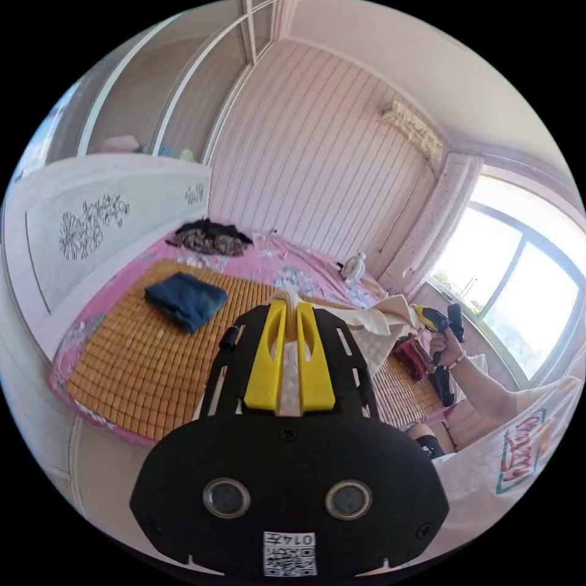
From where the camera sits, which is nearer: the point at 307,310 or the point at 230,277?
the point at 307,310

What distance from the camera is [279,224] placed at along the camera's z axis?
1731mm

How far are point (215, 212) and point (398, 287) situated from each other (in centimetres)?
224.3

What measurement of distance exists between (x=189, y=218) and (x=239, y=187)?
608 millimetres

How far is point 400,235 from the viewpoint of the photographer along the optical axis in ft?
6.225

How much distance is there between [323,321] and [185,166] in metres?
1.372

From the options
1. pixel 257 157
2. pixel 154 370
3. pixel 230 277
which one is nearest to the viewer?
pixel 154 370

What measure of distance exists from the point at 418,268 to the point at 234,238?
1.935 metres

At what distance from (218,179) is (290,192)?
727 mm

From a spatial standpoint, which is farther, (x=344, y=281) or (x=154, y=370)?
(x=344, y=281)

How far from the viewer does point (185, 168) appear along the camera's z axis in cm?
82.4

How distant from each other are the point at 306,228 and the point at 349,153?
0.946 meters

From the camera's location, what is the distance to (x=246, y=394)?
0.062 meters

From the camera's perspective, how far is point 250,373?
70mm

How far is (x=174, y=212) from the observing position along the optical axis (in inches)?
35.09

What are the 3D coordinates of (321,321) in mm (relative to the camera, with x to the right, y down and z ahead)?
(16, 13, 101)

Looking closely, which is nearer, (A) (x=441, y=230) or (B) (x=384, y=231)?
(A) (x=441, y=230)

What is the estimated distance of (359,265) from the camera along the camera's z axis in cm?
136.1

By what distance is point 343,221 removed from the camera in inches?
69.98

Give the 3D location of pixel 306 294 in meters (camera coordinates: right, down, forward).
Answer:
(0.070, -0.028, 1.016)

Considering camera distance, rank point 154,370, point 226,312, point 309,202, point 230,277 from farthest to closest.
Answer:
1. point 309,202
2. point 230,277
3. point 226,312
4. point 154,370

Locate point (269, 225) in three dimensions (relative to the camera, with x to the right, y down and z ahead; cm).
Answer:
(-26.9, -78.0, 172.1)

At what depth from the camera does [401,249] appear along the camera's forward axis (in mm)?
1947
